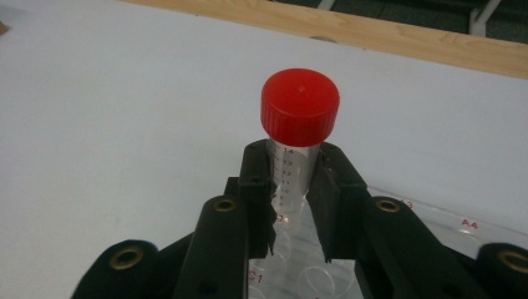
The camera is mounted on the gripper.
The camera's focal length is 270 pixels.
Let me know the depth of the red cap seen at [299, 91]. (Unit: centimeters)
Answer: Somewhere near 6.6 centimeters.
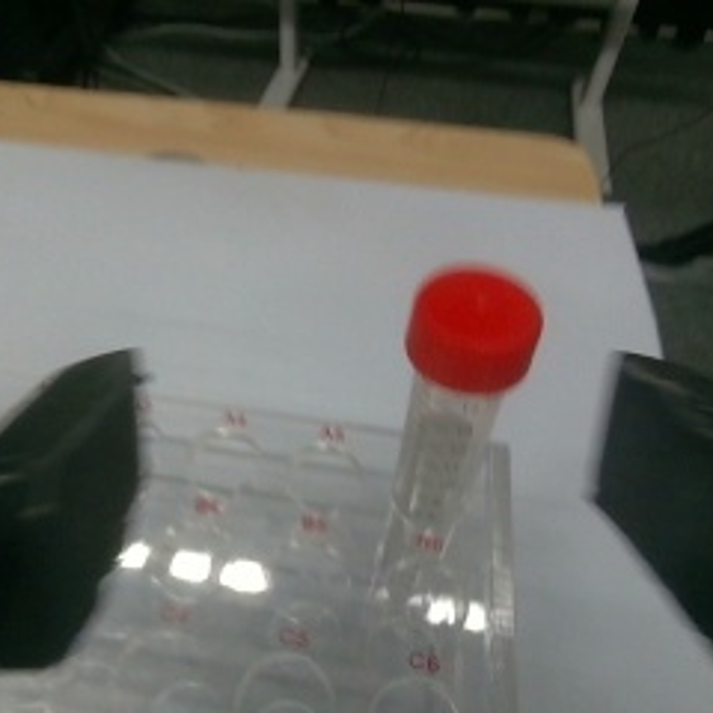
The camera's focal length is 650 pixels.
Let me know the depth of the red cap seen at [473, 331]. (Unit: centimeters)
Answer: Somewhere near 9.9 centimeters.
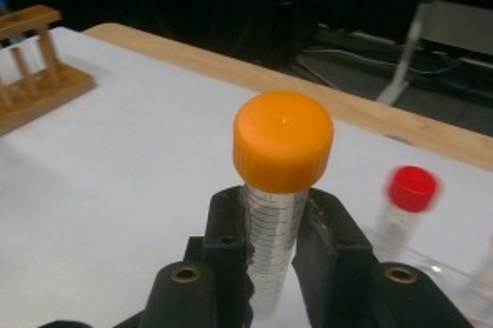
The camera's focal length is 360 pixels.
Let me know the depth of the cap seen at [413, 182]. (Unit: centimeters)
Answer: Somewhere near 15.4 centimeters.
